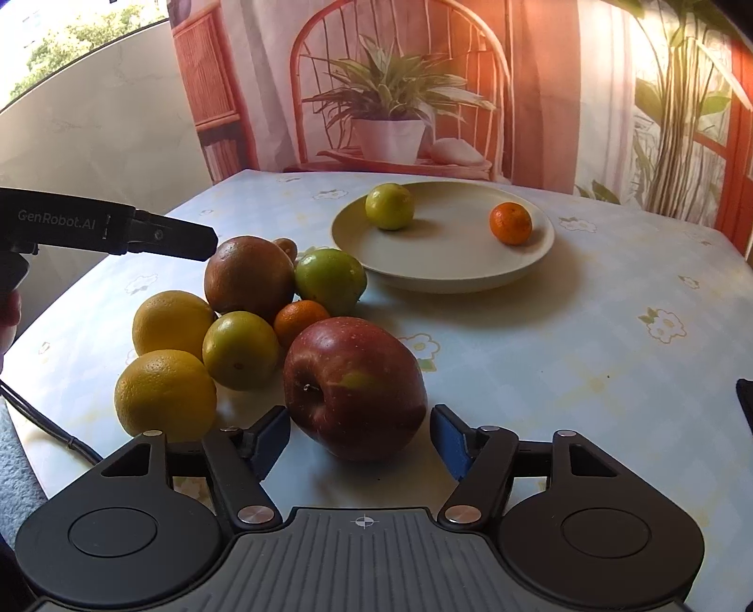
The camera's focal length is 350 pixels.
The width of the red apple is 5.8 cm.
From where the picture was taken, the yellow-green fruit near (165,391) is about 14.9 cm away.
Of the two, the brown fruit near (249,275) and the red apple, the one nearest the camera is the red apple.
